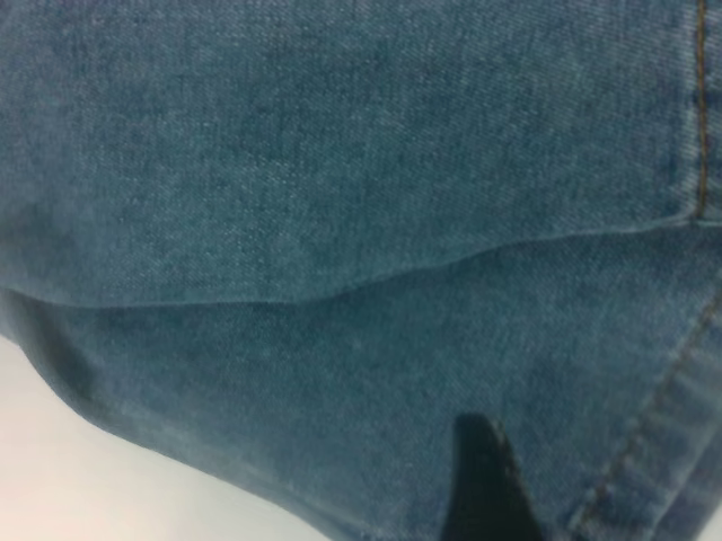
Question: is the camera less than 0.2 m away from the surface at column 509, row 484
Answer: Yes

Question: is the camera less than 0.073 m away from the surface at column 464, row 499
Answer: No

